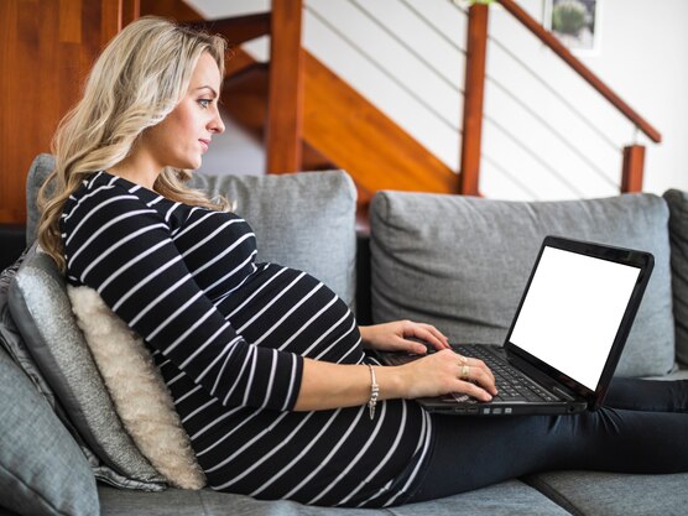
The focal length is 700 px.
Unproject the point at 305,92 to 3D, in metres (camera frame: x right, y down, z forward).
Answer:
(-0.17, -0.72, 3.02)

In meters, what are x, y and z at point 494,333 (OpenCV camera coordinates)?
(0.34, 0.17, 1.60)

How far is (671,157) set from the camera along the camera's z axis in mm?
4494

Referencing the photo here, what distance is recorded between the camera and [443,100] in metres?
4.25

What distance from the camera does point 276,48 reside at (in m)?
2.47

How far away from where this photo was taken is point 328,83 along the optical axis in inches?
120

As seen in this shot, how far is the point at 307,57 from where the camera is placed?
3.09 m

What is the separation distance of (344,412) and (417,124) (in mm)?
3388

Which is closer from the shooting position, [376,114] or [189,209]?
[189,209]

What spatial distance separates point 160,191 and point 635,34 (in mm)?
3938

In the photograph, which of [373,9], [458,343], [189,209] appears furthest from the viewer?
[373,9]

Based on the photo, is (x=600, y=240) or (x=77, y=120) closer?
(x=77, y=120)

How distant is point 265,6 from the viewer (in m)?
3.89

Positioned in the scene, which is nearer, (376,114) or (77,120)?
(77,120)

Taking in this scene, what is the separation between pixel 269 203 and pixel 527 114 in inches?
126

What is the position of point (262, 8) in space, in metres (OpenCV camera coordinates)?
(-0.45, -1.39, 3.87)

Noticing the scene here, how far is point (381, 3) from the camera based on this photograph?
408cm

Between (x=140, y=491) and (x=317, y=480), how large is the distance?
26 cm

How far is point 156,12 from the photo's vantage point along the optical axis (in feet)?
9.51

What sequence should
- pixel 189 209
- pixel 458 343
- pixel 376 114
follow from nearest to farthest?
pixel 189 209
pixel 458 343
pixel 376 114

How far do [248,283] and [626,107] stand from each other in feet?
7.67

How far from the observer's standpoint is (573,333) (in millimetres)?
1203

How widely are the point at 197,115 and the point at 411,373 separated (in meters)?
0.58
